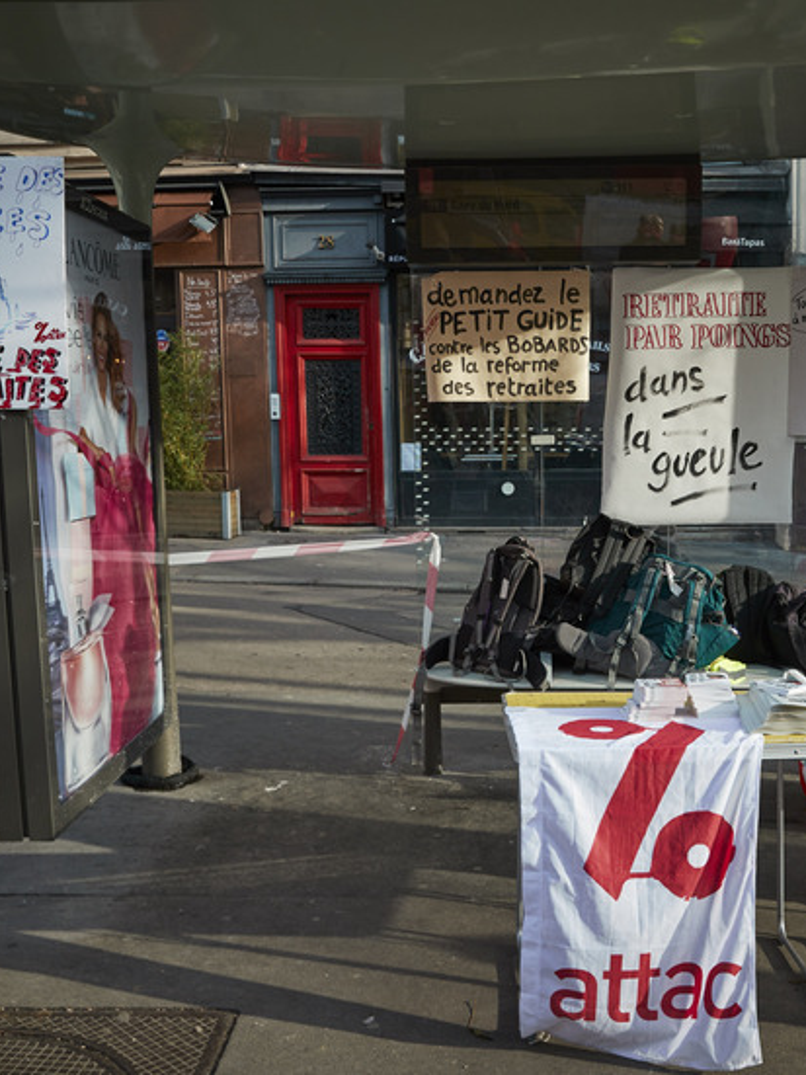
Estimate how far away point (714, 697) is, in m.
3.873
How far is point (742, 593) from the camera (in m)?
5.219
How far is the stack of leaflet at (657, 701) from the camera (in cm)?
372.6
